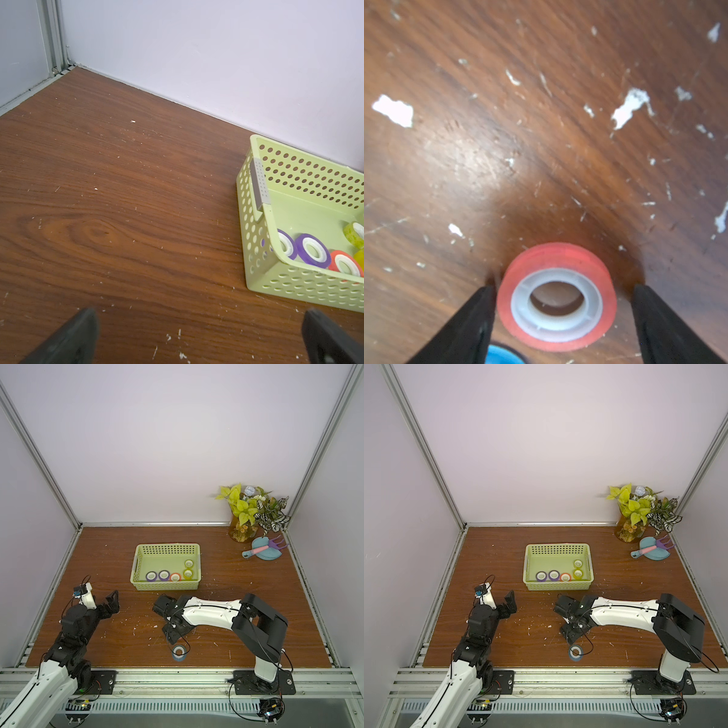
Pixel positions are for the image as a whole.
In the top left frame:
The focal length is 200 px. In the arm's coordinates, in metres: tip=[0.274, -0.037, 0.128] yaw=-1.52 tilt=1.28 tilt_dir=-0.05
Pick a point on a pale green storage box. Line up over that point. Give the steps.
Pale green storage box: at (319, 290)
Going straight down, the gripper lands at: (156, 359)
Error right in the picture: about 0.160 m
Error up in the picture: about 0.057 m
Picture right, in the arm's axes = (cos(yaw), sin(yaw)) = (cos(-1.52), sin(-1.52)) = (0.051, -0.999)
Picture up, in the arm's axes = (-sin(yaw), cos(yaw)) = (0.999, 0.051)
Move = error right * picture right + error up * picture up = 0.160 * (0.051, -0.999) + 0.057 * (0.999, 0.051) = (0.065, -0.157) m
Goal = tip + move = (0.274, -0.037) + (0.065, -0.157) = (0.339, -0.194) m
Distance to move = sqrt(0.065^2 + (-0.157)^2) = 0.170 m
Lined up already (within 0.02 m)? 0.170 >= 0.02, so no
